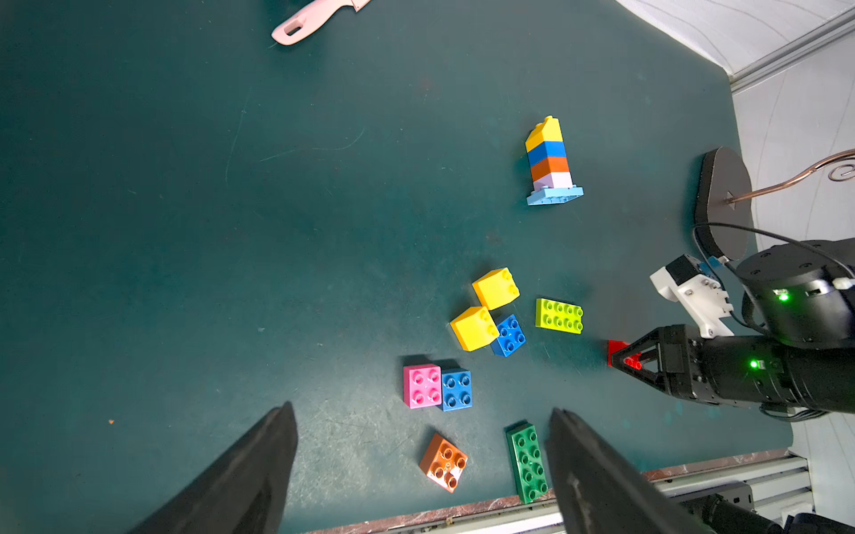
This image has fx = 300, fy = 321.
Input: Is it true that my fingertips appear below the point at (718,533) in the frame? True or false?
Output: false
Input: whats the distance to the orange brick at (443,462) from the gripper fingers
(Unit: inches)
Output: 8.4
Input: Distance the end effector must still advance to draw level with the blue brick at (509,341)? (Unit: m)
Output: 0.179
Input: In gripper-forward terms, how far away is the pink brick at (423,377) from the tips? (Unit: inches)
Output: 5.3
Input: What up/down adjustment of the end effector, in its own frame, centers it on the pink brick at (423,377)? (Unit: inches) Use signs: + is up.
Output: -4.8
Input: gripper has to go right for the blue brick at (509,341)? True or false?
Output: true
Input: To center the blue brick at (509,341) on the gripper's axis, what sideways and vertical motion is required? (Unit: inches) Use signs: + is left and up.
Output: -3.5, -4.8
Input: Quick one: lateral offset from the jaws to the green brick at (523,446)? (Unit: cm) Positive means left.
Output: -10.4
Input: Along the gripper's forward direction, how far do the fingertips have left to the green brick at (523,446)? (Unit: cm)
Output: 13.1
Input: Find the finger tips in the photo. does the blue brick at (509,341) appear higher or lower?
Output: higher
